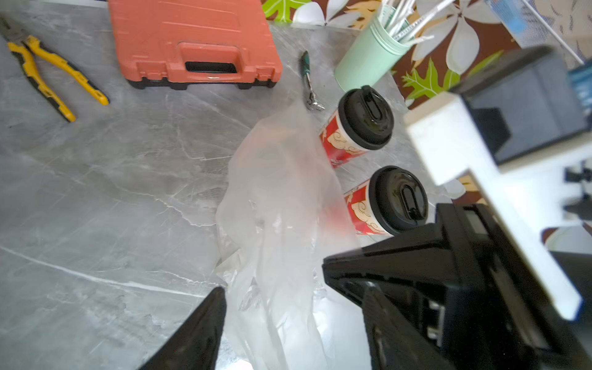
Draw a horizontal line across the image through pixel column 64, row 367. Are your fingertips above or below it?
above

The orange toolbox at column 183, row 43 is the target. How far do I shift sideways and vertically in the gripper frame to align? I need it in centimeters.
left 18 cm and up 13 cm

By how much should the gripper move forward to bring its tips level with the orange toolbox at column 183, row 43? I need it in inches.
approx. 13 in

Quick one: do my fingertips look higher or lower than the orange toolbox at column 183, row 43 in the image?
lower

